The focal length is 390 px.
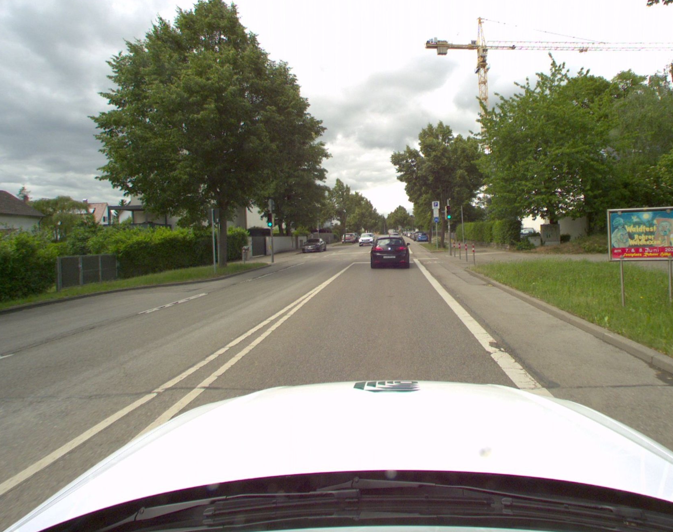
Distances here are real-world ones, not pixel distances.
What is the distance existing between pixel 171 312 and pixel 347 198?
53.4m

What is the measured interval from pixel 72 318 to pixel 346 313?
20.4 feet

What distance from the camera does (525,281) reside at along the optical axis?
31.4 ft

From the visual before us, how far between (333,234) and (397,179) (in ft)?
143

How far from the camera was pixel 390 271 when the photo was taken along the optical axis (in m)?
15.8

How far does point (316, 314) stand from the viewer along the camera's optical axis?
25.2 feet

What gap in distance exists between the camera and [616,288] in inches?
305

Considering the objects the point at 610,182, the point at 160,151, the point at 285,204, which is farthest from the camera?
the point at 285,204

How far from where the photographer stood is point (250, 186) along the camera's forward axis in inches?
726

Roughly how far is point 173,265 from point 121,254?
3432mm

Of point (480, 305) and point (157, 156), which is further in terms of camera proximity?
point (157, 156)

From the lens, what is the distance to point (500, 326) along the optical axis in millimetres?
6136

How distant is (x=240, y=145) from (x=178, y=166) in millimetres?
3019

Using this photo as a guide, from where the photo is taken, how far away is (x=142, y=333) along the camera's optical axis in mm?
7141

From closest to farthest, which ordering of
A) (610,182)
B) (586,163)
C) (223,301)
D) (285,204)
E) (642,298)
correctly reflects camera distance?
(642,298) → (223,301) → (586,163) → (610,182) → (285,204)

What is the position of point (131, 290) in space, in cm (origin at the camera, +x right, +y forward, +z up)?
(-692, 1449, -77)

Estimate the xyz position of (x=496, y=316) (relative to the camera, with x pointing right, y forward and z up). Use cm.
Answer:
(289, 686, -90)

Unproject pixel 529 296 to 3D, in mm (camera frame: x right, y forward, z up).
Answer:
(4189, 8119, -648)

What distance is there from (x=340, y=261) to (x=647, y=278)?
16337 mm

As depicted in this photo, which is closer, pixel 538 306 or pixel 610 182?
pixel 538 306

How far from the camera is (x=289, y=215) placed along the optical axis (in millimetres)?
42801

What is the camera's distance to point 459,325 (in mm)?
6316

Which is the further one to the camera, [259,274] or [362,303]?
[259,274]
